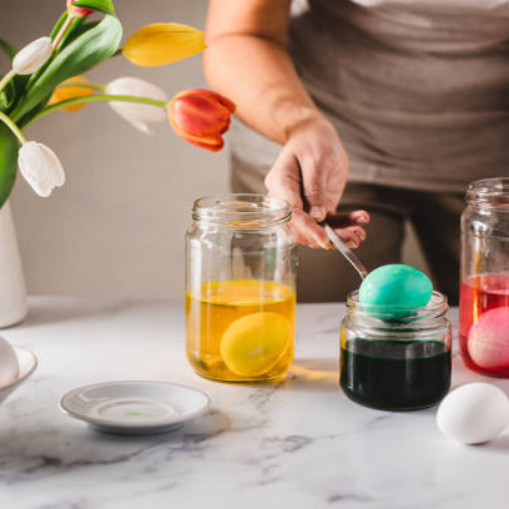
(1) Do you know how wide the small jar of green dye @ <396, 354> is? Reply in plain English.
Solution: For the small jar of green dye @ <396, 354>, the width is 7.8 centimetres.
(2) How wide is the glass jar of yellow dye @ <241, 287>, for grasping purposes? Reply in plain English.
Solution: Edge to edge, the glass jar of yellow dye @ <241, 287> spans 8.5 centimetres.
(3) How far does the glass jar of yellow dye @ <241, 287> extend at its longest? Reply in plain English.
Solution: The longest measurement of the glass jar of yellow dye @ <241, 287> is around 14.6 centimetres.
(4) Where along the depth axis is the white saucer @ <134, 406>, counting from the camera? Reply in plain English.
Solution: As far as I can tell, the white saucer @ <134, 406> is 97.3 centimetres from the camera.
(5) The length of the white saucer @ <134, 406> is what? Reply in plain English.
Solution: The overall length of the white saucer @ <134, 406> works out to 10.9 centimetres.
